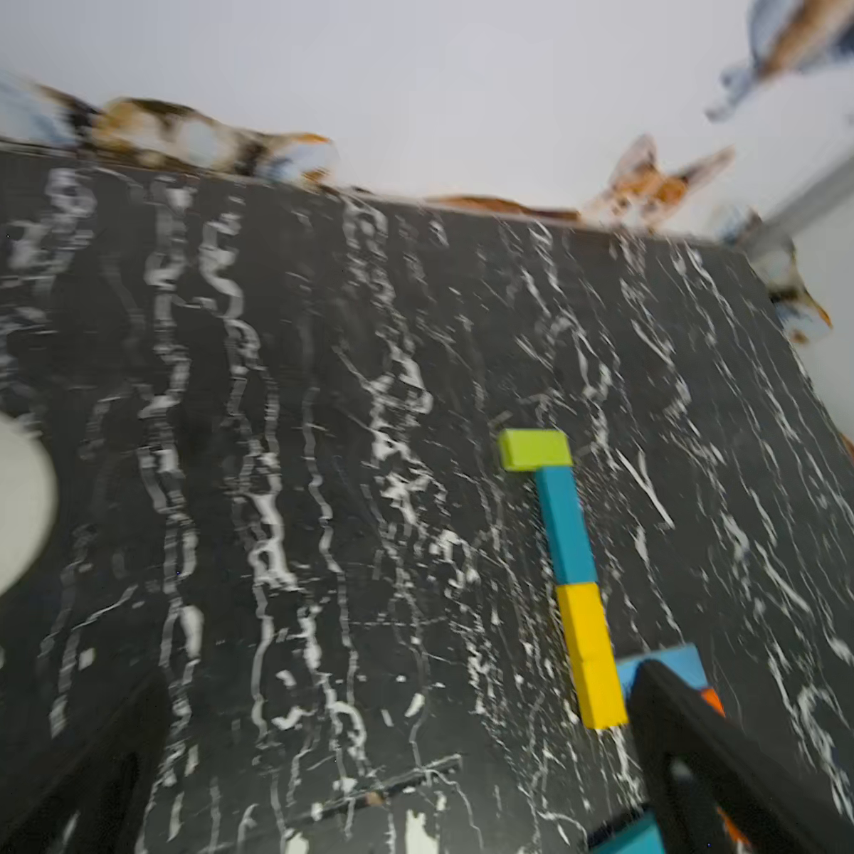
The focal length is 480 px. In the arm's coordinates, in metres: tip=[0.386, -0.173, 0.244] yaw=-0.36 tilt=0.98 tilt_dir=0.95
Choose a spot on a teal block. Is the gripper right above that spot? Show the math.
Teal block: pixel (566, 529)
Where the gripper would land: (265, 677)
Gap right in the image ≈ 0.216 m
Gap up in the image ≈ 0.096 m
Image right, in the arm's axes = (cos(yaw), sin(yaw)) = (cos(-0.36), sin(-0.36)) = (0.936, -0.352)
Image up, in the arm's axes = (-sin(yaw), cos(yaw)) = (0.352, 0.936)
Move = gap right × image right + gap up × image up = 0.216 × (0.936, -0.352) + 0.096 × (0.352, 0.936) = (0.236, 0.014) m
Goal = tip + move = (0.386, -0.173) + (0.236, 0.014) = (0.622, -0.159) m
Length of the move = √(0.236² + 0.014²) = 0.236 m
Lined up (within 0.02 m)? 0.236 ≥ 0.02, so no
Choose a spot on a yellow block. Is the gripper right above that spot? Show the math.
Yellow block: pixel (580, 597)
Where the gripper would land: (265, 677)
Gap right in the image ≈ 0.223 m
Gap up in the image ≈ 0.050 m
Image right, in the arm's axes = (cos(yaw), sin(yaw)) = (cos(-0.36), sin(-0.36)) = (0.936, -0.352)
Image up, in the arm's axes = (-sin(yaw), cos(yaw)) = (0.352, 0.936)
Move = gap right × image right + gap up × image up = 0.223 × (0.936, -0.352) + 0.050 × (0.352, 0.936) = (0.226, -0.032) m
Goal = tip + move = (0.386, -0.173) + (0.226, -0.032) = (0.612, -0.205) m
Length of the move = √(0.226² + (-0.032)²) = 0.228 m
Lined up (within 0.02 m)? 0.228 ≥ 0.02, so no
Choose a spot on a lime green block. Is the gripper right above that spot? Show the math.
Lime green block: pixel (532, 449)
Where the gripper would land: (265, 677)
Gap right in the image ≈ 0.193 m
Gap up in the image ≈ 0.157 m
Image right, in the arm's axes = (cos(yaw), sin(yaw)) = (cos(-0.36), sin(-0.36)) = (0.936, -0.352)
Image up, in the arm's axes = (-sin(yaw), cos(yaw)) = (0.352, 0.936)
Move = gap right × image right + gap up × image up = 0.193 × (0.936, -0.352) + 0.157 × (0.352, 0.936) = (0.236, 0.079) m
Goal = tip + move = (0.386, -0.173) + (0.236, 0.079) = (0.622, -0.094) m
Length of the move = √(0.236² + 0.079²) = 0.249 m
Lined up (within 0.02 m)? 0.249 ≥ 0.02, so no
